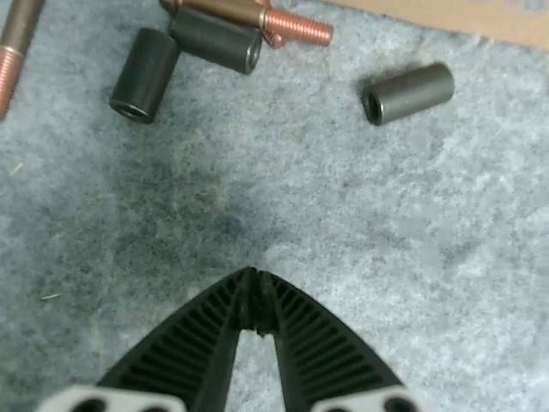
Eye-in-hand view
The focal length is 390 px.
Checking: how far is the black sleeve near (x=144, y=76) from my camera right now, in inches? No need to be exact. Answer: 6
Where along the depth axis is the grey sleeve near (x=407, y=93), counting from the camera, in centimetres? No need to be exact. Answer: 16
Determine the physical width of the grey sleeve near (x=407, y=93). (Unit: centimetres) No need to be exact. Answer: 2
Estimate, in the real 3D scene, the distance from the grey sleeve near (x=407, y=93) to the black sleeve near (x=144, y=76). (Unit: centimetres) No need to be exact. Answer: 11
